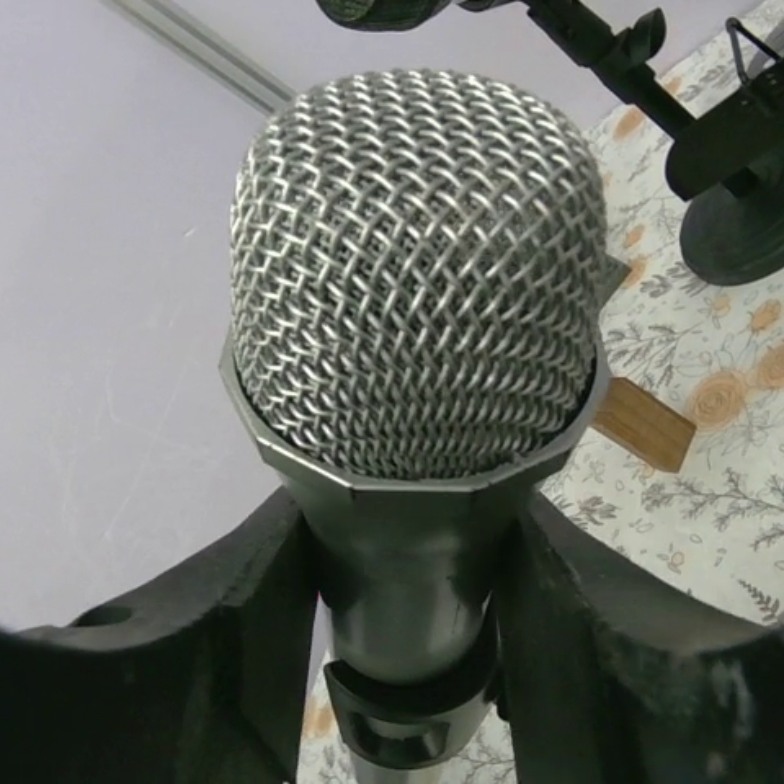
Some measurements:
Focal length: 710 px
Does the microphone at (417, 363) measure wider than 0.04 meters across? Format: JSON
Answer: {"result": true}
